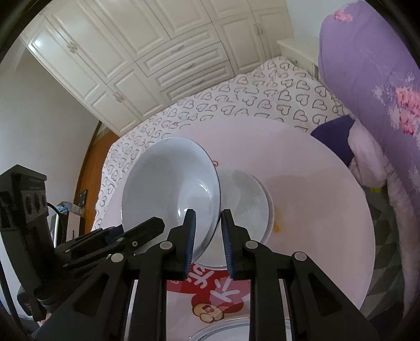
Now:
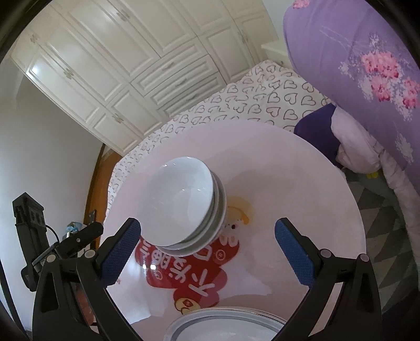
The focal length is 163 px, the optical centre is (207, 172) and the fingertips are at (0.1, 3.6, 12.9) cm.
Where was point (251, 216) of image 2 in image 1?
[281, 226]
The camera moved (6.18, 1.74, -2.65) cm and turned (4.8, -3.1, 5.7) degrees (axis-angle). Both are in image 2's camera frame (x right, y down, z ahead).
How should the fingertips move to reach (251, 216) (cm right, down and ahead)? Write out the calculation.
In image 1: (281, 226)
Lens distortion: too large to triangulate
Estimated depth ≈ 21.8 cm
Right of the camera ≈ 6.3 cm
Down from the camera ≈ 6.2 cm
Offset = (right, down, depth) - fingertips = (6.3, 6.2, 21.8) - (0.1, 3.6, 12.9) = (6.2, 2.6, 8.9) cm
If I closed now, would that point be between the fingertips? no
